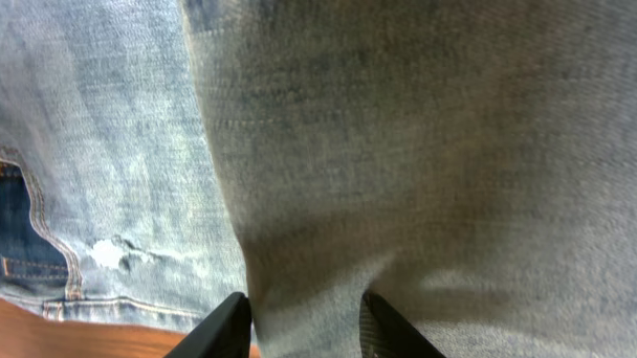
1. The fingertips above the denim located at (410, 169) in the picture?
Nope.
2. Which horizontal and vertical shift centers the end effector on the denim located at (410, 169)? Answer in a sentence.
To face the denim located at (410, 169) head-on, the hand should translate 3.6 centimetres right and 2.8 centimetres up.
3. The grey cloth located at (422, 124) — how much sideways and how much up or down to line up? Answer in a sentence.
The planar move that aligns the end effector with the grey cloth located at (422, 124) is 3.9 centimetres right and 4.4 centimetres up.
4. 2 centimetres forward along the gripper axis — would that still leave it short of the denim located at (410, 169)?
Yep
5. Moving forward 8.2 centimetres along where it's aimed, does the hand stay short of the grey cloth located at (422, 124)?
Nope
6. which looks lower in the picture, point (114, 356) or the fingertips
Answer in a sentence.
Point (114, 356) is lower in the picture.
